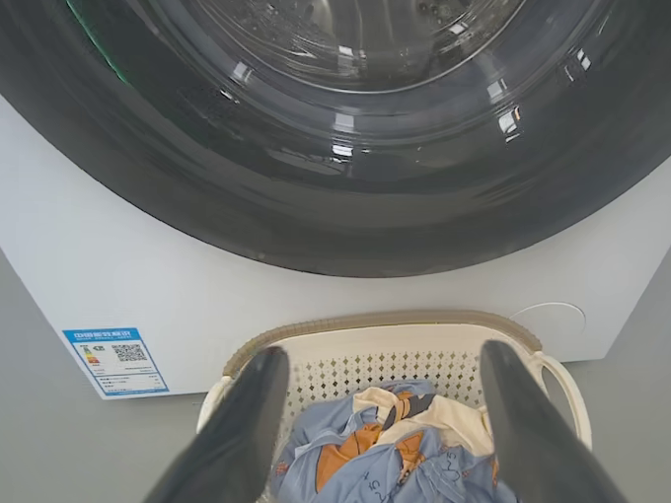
Relative to the camera, the spot at pixel <148, 355> is deeper than the spot at pixel <16, 223> by 108 mm.
Measured from the camera, the closer of the spot at pixel <542, 251> and the spot at pixel <261, 6> is the spot at pixel <261, 6>.
From where the picture was taken, the spot at pixel <39, 124> is about 290 mm away.
Measured from the camera, the spot at pixel <535, 442> is 72 mm away.
The z-distance from the camera to the spot at pixel <383, 304> is 451 mm.
